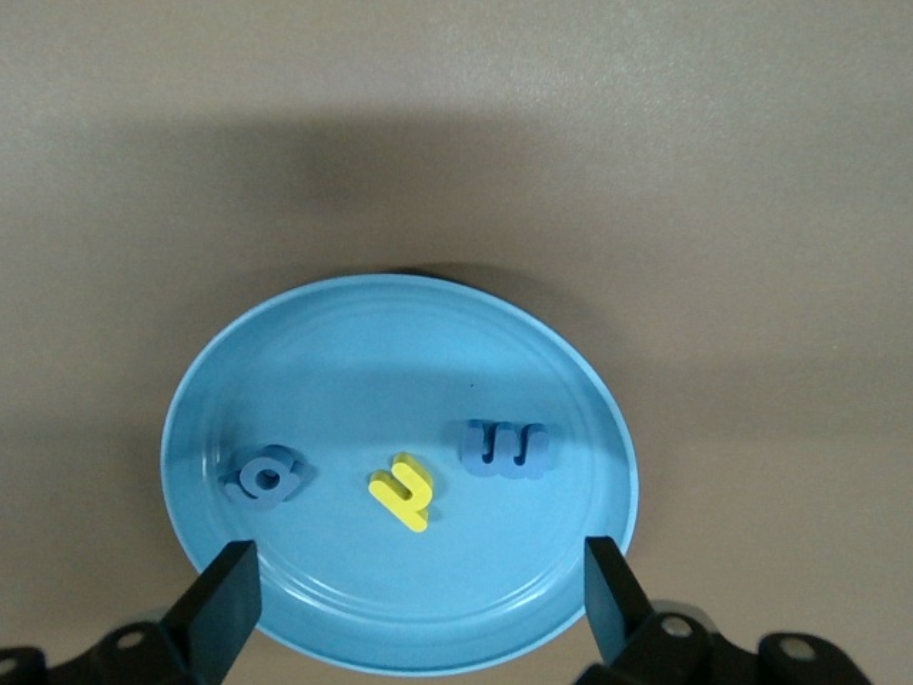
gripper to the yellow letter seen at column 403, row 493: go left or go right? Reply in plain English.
In this image, the yellow letter seen at column 403, row 493 sits on the gripper's left.

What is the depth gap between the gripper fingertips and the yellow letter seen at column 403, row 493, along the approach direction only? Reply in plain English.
The approach depth from the fingertips to the yellow letter seen at column 403, row 493 is about 80 mm.

